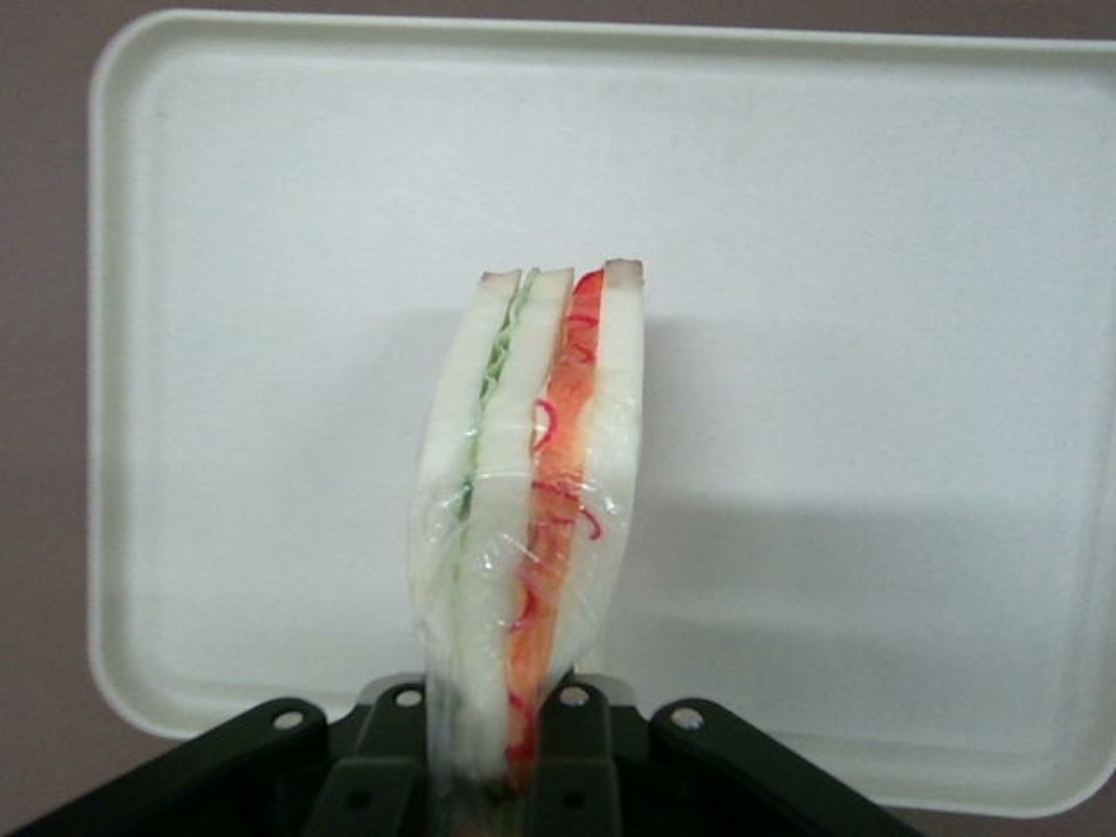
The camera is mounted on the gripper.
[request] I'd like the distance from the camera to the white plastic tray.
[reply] The image puts the white plastic tray at a depth of 0.245 metres.
